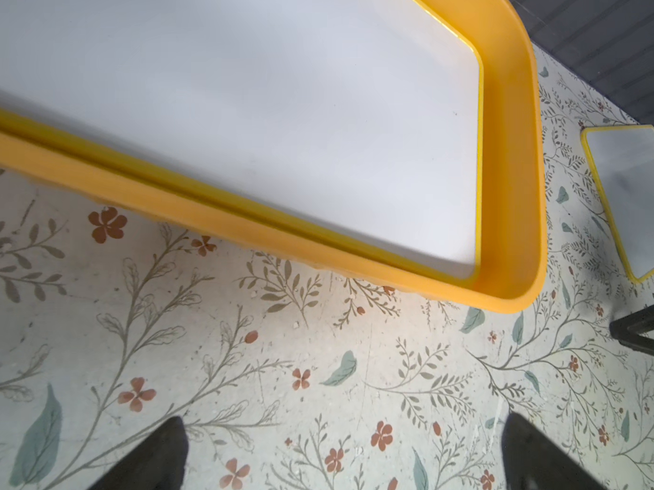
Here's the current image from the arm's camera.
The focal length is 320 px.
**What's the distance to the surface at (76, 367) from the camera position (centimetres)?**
Approx. 14.8 centimetres

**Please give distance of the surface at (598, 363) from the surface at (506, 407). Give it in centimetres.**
Approx. 16.6 centimetres

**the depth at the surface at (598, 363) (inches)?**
Approx. 13.1 inches

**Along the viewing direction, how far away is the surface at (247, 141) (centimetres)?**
Approx. 17.0 centimetres

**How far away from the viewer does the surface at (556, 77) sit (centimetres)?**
Approx. 43.1 centimetres

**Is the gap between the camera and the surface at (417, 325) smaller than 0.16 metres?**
No

